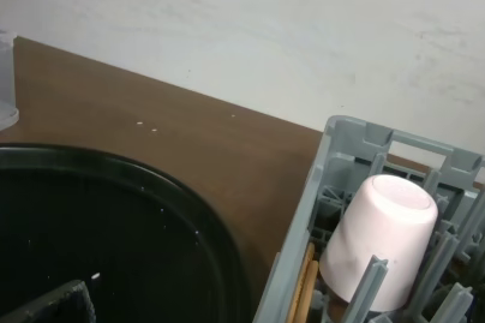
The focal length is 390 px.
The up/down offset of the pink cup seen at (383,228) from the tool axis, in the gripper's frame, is 8.4 cm down.
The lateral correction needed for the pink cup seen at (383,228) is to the right.
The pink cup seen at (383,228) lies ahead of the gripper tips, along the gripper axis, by 15.4 cm.
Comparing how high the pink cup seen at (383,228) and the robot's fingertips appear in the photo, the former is higher.
